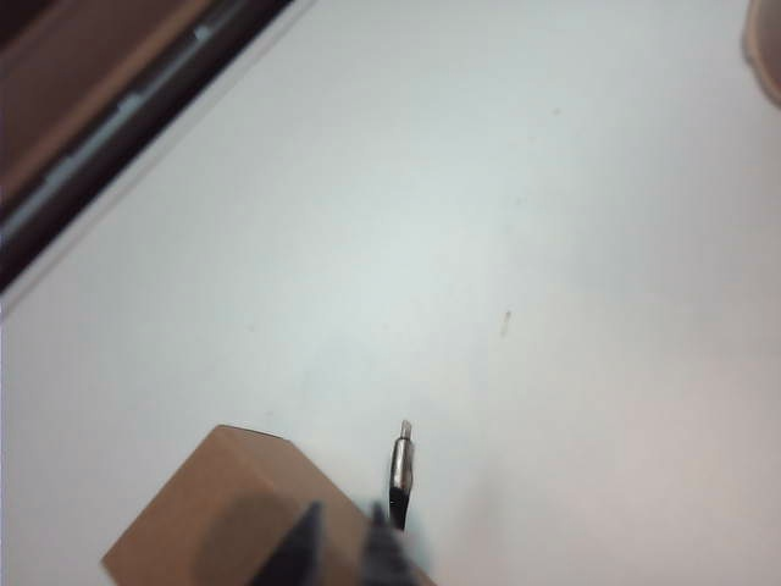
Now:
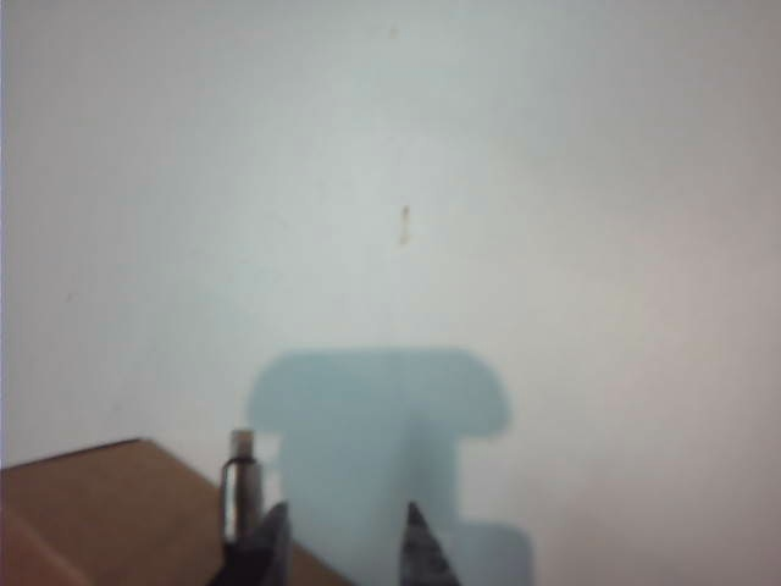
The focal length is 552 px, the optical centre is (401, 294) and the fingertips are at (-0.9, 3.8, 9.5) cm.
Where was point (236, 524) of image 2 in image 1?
[401, 476]
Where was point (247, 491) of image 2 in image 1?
[408, 458]
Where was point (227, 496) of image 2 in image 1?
[398, 456]
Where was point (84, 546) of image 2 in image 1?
[280, 479]
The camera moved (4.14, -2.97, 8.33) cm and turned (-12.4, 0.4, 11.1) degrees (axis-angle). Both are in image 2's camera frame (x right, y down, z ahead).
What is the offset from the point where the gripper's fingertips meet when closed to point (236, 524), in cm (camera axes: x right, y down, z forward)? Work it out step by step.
Match in image 1: (401, 476)
Lens distortion: small
Corrected for the turn = (401, 476) rotated by (12.4, -0.4, -11.1) degrees = (419, 348)
Parallax in x = 419 − 236 = 183 px
Pixels from centre = 419 − 401 = 18 px
Depth = (focal length × move right − pixels from centre × move ahead) / parallax = (552 × 4.14 − 18 × 8.33) / 183 = (2285.28 − 149.94) / 183 = 2135.34 / 183 = 11.7 cm
Right of the camera = (x − centre x) × depth / focal length = (236 − 401) × 11.7 / 552 = -3.5 cm
Down from the camera = (y − centre y) × depth / focal length = (524 − 294) × 11.7 / 552 = 4.9 cm
From the fingertips = (right, down, depth) − fingertips = (-3.5, 4.9, 11.7) − (-0.9, 3.8, 9.5) = (-2.6, 1.1, 2.2) cm
If I closed now, would that point be between the fingertips? no
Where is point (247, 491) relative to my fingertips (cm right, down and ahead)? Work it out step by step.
Match in image 1: (408, 458)
Lens distortion: small
Corrected for the turn = (408, 458) rotated by (12.4, -0.4, -11.1) degrees = (423, 331)
Parallax in x = 423 − 247 = 176 px
Pixels from centre = 423 − 401 = 22 px
Depth = (focal length × move right − pixels from centre × move ahead) / parallax = (552 × 4.14 − 22 × 8.33) / 176 = (2285.28 − 183.26) / 176 = 2102.02 / 176 = 11.9 cm
Right of the camera = (x − centre x) × depth / focal length = (247 − 401) × 11.9 / 552 = -3.3 cm
Down from the camera = (y − centre y) × depth / focal length = (491 − 294) × 11.9 / 552 = 4.2 cm
From the fingertips = (right, down, depth) − fingertips = (-3.3, 4.2, 11.9) − (-0.9, 3.8, 9.5) = (-2.4, 0.4, 2.4) cm
If I closed now, would that point be between the fingertips? no
